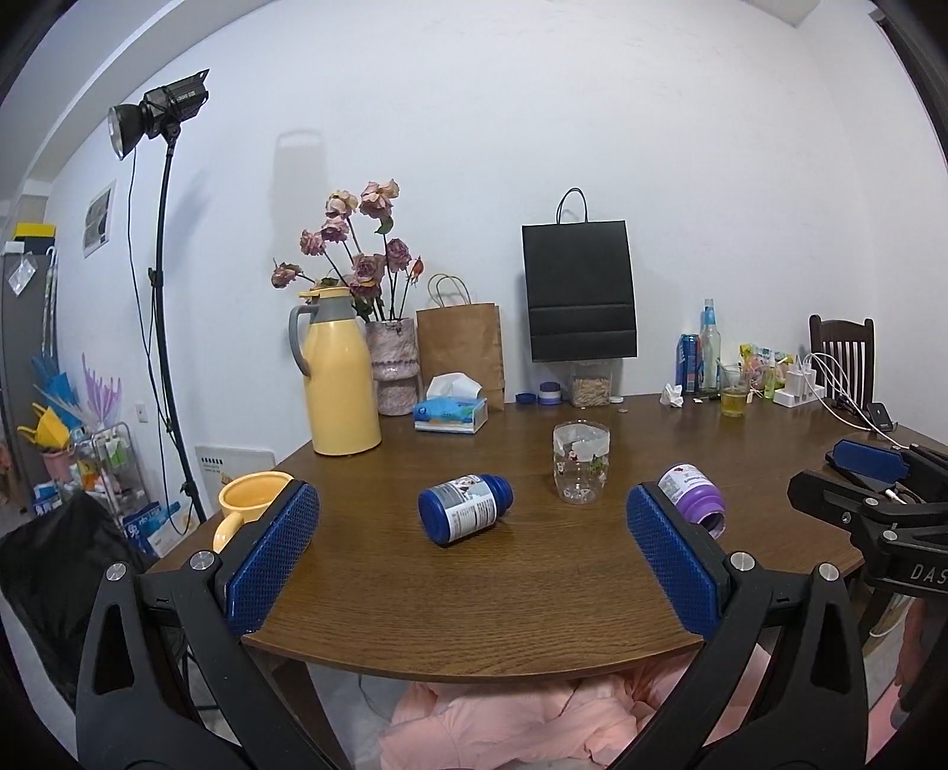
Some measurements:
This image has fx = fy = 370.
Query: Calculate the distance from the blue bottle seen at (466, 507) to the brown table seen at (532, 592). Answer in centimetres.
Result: 11.4 centimetres
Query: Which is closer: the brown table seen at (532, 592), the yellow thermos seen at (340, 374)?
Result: the brown table
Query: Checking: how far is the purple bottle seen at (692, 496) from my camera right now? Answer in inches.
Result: 12.0 inches
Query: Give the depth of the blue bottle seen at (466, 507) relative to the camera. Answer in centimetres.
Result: 36.0 centimetres
